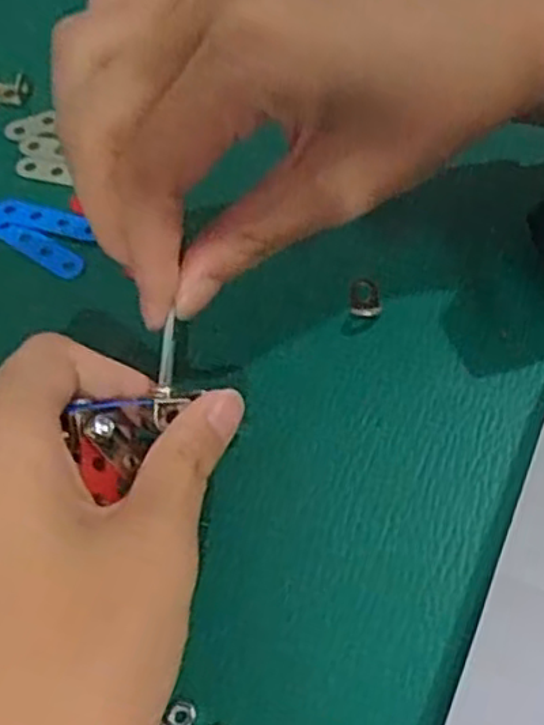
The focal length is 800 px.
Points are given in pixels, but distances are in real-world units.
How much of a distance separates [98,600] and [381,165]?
0.129m

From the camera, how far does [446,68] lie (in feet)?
0.689

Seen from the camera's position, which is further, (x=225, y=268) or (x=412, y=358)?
(x=412, y=358)

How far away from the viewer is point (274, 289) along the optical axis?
27.6 centimetres

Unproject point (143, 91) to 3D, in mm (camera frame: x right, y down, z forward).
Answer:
(-29, -64, 203)

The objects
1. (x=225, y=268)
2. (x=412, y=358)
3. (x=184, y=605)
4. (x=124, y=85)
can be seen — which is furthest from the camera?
(x=412, y=358)

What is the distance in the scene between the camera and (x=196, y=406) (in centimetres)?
22.1

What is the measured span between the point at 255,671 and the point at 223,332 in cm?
10.9

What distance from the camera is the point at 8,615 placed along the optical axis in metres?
0.164

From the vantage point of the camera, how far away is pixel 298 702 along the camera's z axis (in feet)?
0.679

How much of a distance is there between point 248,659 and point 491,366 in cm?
12.0

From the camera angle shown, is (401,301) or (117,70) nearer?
(117,70)

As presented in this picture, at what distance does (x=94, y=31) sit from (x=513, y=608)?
185 millimetres

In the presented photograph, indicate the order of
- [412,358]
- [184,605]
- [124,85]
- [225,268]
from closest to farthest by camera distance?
[184,605] < [124,85] < [225,268] < [412,358]

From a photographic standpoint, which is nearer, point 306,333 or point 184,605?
point 184,605

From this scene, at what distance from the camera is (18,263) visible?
290 millimetres

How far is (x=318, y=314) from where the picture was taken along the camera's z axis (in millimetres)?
271

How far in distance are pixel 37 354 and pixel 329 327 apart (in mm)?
96

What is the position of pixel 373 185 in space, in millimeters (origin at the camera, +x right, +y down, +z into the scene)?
(28, -47, 219)

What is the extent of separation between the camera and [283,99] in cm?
19.4

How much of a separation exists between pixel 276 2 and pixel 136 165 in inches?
1.94

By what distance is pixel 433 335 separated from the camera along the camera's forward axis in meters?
0.264

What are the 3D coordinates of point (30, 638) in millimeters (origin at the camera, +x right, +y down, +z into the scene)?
(-47, 54, 163)
